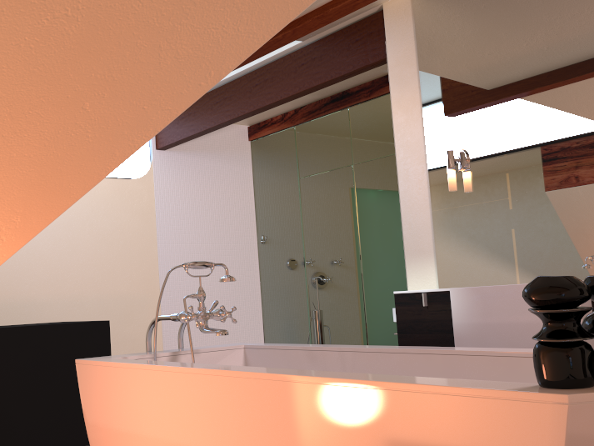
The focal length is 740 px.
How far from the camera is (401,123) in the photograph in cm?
422

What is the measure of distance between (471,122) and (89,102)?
269 cm

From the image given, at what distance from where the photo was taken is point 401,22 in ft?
14.0

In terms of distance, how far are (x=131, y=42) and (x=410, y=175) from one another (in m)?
2.89

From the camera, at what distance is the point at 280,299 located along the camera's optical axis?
6685mm

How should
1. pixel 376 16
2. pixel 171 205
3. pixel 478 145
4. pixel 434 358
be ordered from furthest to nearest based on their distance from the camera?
pixel 171 205 → pixel 376 16 → pixel 478 145 → pixel 434 358

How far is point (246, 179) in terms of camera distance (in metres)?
6.99

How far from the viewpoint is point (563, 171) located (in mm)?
3421

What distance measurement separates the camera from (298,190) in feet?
21.4

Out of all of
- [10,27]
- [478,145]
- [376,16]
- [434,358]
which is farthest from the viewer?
[376,16]

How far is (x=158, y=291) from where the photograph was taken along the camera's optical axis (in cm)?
623

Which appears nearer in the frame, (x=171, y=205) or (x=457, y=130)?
(x=457, y=130)

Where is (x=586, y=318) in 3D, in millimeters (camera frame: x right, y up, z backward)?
(553, -182, -1427)

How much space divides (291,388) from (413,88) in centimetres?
268

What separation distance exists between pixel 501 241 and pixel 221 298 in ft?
11.3

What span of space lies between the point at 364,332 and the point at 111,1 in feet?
15.7

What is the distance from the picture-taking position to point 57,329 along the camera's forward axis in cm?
450

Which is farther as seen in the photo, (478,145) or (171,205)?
(171,205)

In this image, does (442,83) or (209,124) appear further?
(209,124)

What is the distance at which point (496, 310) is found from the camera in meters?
3.15

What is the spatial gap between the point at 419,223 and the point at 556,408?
2.83 m

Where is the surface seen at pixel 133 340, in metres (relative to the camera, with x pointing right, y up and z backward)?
(-1.35, -0.97, -6.03)

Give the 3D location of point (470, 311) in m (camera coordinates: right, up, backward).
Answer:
(0.76, -0.39, -3.26)
